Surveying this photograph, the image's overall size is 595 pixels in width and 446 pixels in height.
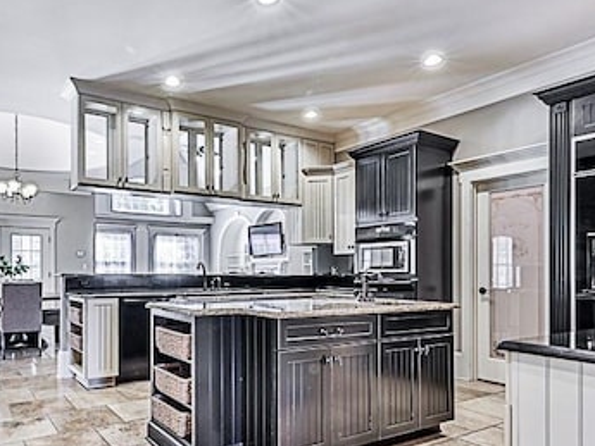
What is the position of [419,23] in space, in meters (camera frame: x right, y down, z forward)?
(0.82, -1.41, 3.89)

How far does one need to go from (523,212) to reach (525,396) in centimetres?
380

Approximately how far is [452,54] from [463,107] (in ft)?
3.34

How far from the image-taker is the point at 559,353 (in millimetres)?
1619

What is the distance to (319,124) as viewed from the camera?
6331 mm

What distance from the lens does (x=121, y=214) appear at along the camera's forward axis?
10212 mm

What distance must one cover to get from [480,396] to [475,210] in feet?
5.73

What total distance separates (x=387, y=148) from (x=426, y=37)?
1453 mm

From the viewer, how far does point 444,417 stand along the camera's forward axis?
3.61 metres

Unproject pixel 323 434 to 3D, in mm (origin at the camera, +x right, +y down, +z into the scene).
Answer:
(123, 1174, 2945)

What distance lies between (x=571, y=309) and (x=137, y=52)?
3.65 meters

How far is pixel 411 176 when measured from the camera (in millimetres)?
5193

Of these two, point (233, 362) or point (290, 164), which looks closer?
point (233, 362)

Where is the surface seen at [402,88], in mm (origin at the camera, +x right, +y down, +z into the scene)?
(968, -1304, 5309)

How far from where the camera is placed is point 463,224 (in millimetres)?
5480

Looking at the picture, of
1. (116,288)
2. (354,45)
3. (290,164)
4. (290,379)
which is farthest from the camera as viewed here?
(290,164)

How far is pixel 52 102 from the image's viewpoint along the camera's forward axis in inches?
201

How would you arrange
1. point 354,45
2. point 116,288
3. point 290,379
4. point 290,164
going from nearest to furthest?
1. point 290,379
2. point 354,45
3. point 116,288
4. point 290,164

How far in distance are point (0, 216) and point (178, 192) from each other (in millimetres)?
5476

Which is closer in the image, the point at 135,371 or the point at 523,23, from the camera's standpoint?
the point at 523,23

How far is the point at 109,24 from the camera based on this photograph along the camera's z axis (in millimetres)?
3482

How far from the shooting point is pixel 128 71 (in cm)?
433

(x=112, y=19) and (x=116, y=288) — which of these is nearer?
(x=112, y=19)
